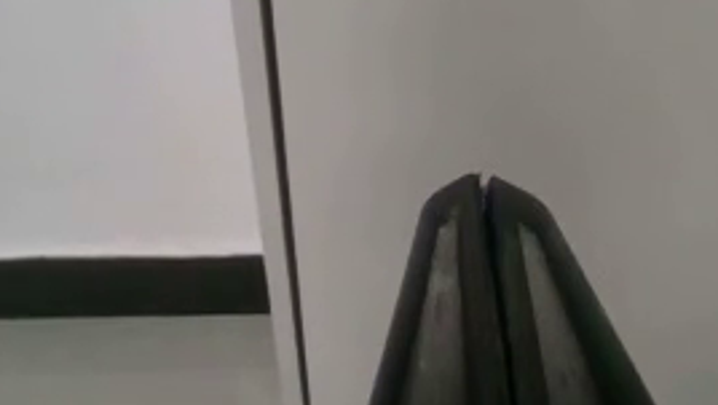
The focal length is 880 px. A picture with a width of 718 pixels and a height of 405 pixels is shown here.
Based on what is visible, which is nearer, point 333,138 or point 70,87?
point 333,138

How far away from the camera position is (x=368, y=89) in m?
0.265

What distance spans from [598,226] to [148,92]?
356 millimetres

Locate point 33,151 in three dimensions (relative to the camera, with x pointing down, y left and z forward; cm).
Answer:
(-3.4, 21.8, 61.3)

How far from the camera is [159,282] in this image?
27.00 inches

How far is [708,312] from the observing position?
0.349 meters

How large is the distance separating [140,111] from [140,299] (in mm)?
173

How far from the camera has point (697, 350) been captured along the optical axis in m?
0.366

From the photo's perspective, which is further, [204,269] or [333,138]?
[204,269]

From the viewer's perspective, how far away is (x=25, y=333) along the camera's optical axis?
699 millimetres

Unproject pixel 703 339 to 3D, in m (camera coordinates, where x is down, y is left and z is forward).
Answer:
(0.057, -0.144, 0.360)

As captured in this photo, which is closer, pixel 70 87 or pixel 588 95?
pixel 588 95

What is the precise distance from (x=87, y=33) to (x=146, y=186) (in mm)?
121

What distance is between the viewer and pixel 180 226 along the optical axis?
656 mm

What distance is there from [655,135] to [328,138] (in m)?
0.106

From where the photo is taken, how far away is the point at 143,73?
570 mm

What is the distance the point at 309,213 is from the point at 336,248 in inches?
0.76

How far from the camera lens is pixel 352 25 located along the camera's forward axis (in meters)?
0.249

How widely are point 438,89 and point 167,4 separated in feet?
1.032

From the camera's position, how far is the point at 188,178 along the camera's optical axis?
24.69 inches

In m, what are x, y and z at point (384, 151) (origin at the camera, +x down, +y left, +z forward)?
(-0.016, -0.008, 0.281)
